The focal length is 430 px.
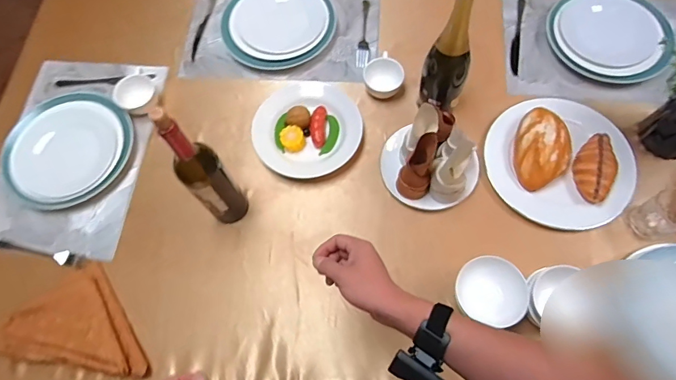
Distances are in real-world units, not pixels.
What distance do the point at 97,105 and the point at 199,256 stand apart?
0.40 metres

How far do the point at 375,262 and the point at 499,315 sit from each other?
0.28 m

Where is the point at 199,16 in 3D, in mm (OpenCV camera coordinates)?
(-344, -433, 1077)

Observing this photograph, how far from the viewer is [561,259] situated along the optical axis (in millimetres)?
807

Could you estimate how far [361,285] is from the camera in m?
0.52

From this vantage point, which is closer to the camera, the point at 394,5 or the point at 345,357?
the point at 345,357

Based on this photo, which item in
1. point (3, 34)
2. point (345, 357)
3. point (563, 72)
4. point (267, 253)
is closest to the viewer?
point (345, 357)

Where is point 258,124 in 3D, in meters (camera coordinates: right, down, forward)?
(-0.157, -0.129, 0.854)

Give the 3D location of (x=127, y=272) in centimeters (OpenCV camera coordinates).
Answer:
(-40.4, 15.9, 82.9)

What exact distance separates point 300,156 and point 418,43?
38.8 cm

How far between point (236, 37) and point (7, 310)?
717 millimetres

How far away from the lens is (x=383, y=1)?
107.9 cm

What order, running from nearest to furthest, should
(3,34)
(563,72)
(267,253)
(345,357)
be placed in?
(345,357) < (267,253) < (563,72) < (3,34)

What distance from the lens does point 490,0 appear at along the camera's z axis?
100.8 centimetres

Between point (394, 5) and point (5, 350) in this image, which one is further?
point (394, 5)

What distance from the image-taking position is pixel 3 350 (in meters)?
0.77

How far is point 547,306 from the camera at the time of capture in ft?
2.39

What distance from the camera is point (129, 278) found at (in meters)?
0.82

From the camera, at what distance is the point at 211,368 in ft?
2.45

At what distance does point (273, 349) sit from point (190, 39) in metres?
0.74

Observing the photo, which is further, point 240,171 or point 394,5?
point 394,5

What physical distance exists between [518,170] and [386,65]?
34.7cm

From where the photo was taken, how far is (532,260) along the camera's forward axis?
81.6cm
